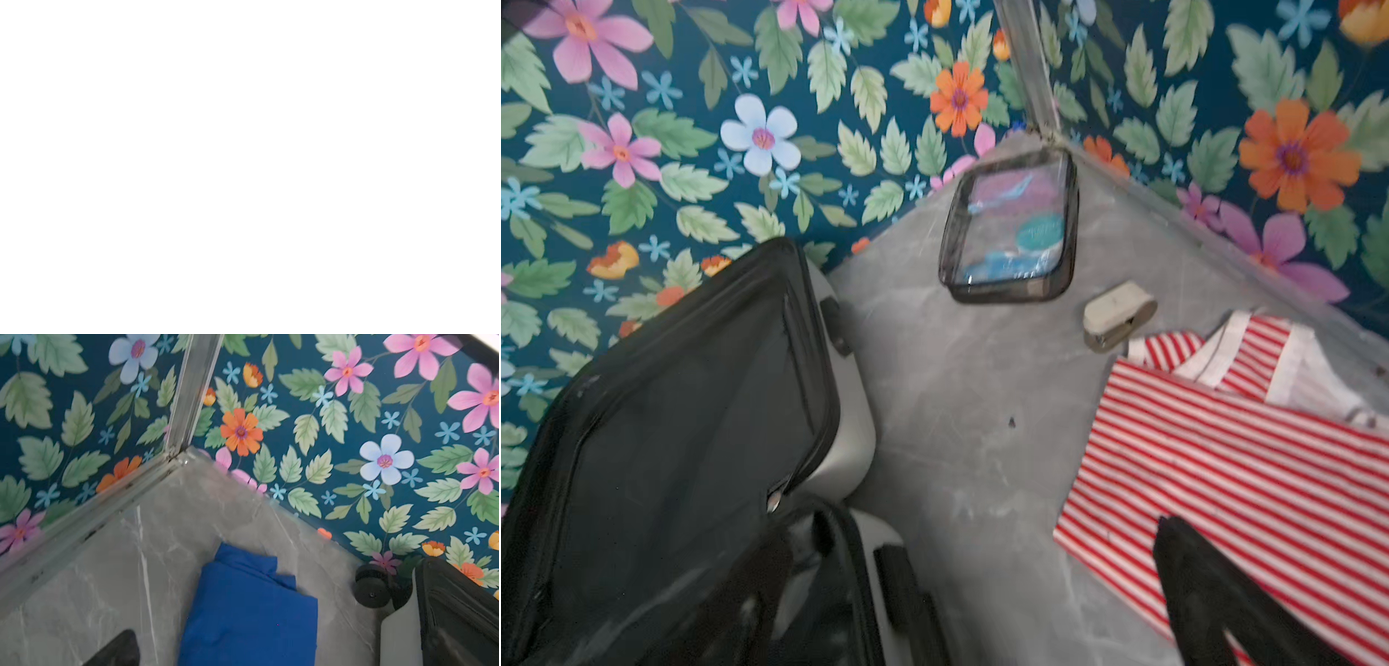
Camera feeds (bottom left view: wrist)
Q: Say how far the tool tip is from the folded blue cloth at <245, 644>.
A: roughly 29.3 cm
